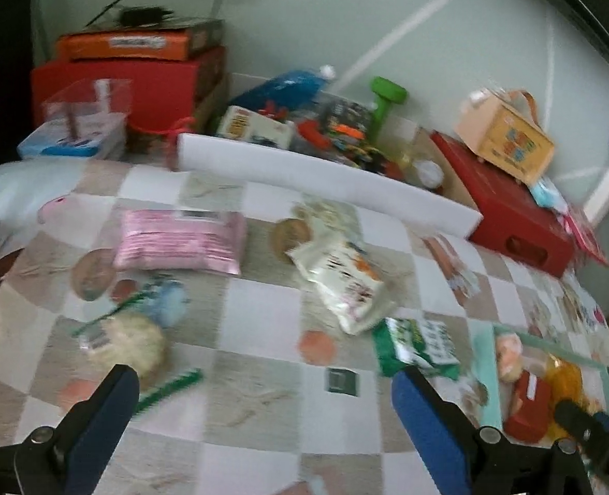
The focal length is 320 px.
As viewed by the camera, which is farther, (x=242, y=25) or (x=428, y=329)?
(x=242, y=25)

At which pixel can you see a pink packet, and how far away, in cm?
[179, 242], 22.1 cm

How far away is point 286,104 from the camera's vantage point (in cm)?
53.0

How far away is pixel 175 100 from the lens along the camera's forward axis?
40.1 centimetres

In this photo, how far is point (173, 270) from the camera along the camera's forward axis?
240 mm

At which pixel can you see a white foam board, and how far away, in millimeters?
(327, 178), 369 millimeters

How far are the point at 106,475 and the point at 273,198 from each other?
28.3cm

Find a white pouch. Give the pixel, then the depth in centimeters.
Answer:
(343, 281), 26.1 centimeters

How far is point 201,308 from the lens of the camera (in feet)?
0.738

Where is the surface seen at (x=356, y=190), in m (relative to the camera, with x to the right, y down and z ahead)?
(0.064, -0.069, 0.380)

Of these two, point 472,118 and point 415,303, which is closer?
point 415,303

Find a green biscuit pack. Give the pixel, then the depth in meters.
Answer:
(420, 346), 0.232 meters

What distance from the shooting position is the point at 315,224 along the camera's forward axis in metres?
0.316

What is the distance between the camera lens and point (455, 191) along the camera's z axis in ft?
1.587

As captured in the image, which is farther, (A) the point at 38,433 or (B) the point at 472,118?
(B) the point at 472,118

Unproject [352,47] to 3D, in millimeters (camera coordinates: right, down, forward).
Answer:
(104, -388, 530)

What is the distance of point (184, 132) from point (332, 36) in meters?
0.381

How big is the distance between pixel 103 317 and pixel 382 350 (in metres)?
0.207

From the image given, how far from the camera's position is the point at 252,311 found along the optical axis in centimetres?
23.7

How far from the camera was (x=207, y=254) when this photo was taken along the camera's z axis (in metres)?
0.230

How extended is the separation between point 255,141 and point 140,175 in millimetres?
188
